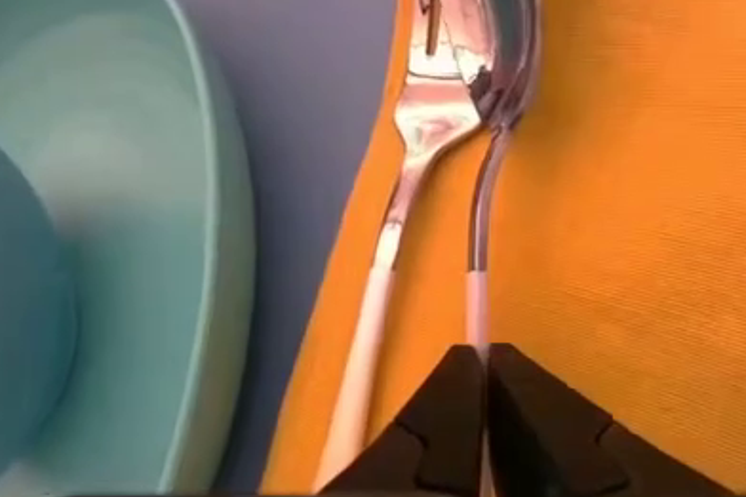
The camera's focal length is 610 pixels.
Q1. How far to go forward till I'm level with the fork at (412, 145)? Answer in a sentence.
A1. Along the tool axis, the fork at (412, 145) sits beyond the tool tip by 36 mm.

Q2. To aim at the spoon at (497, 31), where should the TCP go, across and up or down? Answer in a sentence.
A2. To face the spoon at (497, 31) head-on, the hand should translate 5 mm to the right and 55 mm up.

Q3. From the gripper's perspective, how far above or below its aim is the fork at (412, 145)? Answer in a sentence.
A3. In the end effector frame, the vertical misalignment between the approach axis and the fork at (412, 145) is 32 mm up.

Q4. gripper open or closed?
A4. Closed, or very nearly

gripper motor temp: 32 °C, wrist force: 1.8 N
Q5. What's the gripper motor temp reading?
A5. The gripper motor is at 32 °C.

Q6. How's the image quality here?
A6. A bit soft, but well lit

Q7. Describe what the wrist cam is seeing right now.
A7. A fork and a spoon with pale pink handles lie side by side on an orange cloth. A round teal dish is on the left, partly out of frame, with a grayish surface between it and the cloth. The dark gripper fingers come in from the bottom, over the spoon's handle.

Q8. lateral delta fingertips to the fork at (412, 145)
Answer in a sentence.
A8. The lateral offset of the fork at (412, 145) from the gripper fingertips is 12 mm to the left.

